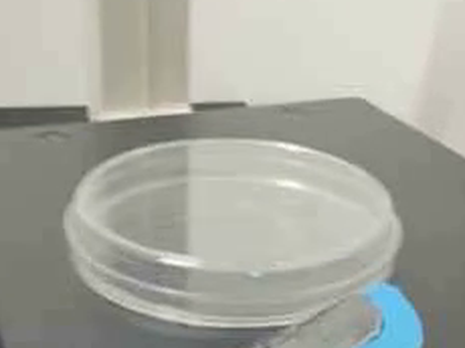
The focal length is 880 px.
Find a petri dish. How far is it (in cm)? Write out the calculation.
Location: (193, 231)
Opposite edges: (65, 232), (401, 232)
Apparent size = 401 − 65 = 336 px
Actual size ≈ 9.0 cm
Distance from the camera = focal length × actual size ÷ apparent size = 880 × 9.0 ÷ 336 = 23.6 cm
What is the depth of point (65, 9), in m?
0.86
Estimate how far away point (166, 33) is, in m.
0.37
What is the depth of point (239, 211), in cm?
25.5
